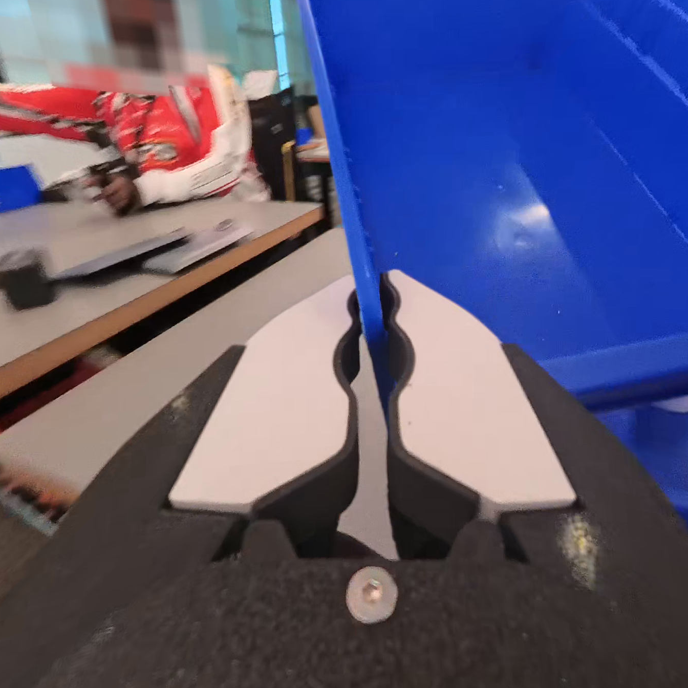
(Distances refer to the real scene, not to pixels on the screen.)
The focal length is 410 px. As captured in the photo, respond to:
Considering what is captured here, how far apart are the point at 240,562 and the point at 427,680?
25mm

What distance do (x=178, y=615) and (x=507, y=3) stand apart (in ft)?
1.210

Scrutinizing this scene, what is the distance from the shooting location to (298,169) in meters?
1.535

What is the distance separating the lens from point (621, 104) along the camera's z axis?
24.0cm

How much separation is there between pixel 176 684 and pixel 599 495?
0.060 m

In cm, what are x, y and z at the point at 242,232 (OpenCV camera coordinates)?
(-18.5, -21.5, 77.0)

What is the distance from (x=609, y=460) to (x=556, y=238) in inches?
7.69

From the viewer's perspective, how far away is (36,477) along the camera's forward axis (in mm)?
396

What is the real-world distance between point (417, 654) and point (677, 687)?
0.087 feet

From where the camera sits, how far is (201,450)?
0.075 meters

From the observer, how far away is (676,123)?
0.209 m

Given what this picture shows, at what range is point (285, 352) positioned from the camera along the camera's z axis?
9.5 cm

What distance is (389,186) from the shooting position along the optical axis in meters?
0.250

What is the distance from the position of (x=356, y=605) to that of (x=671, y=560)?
43mm

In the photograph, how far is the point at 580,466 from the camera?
0.067 m

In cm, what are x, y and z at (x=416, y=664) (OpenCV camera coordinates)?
(0.8, 3.3, 4.6)

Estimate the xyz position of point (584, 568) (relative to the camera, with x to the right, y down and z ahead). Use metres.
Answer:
(0.032, 0.029, 0.055)

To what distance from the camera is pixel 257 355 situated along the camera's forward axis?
0.095 metres
